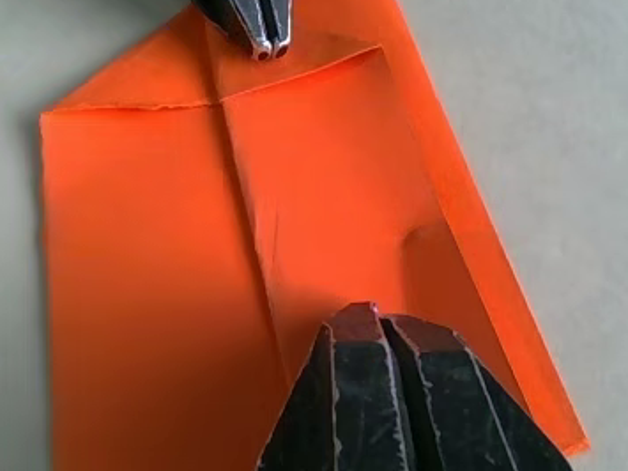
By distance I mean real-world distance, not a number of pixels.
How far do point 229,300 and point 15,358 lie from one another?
0.03 m

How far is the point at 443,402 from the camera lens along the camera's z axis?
70 millimetres

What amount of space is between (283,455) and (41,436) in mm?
43

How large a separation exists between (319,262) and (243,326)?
17 mm

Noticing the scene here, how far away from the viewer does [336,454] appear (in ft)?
0.20

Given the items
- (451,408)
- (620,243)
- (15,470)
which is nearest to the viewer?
(451,408)

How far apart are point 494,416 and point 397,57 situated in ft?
0.28

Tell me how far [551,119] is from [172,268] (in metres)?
0.07

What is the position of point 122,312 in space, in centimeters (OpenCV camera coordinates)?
(-2.8, 1.1, 10.3)

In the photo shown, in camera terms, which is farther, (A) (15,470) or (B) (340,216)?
(B) (340,216)

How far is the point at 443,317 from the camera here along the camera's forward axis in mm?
107

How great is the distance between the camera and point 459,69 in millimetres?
133

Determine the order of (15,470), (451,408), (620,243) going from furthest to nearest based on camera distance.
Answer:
(620,243) → (15,470) → (451,408)

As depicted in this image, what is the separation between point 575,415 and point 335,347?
4.2cm

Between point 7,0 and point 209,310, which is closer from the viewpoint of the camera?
point 209,310

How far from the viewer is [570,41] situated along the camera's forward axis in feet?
0.46

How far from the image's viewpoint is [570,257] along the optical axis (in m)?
0.11

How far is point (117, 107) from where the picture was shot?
0.401ft

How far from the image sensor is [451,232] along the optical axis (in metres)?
0.12

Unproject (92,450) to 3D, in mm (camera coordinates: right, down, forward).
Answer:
(-29, 29, 92)

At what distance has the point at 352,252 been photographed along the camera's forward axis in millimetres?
113

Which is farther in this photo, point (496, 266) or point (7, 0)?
point (7, 0)

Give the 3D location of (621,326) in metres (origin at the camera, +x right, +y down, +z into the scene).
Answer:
(0.049, 0.014, 0.107)
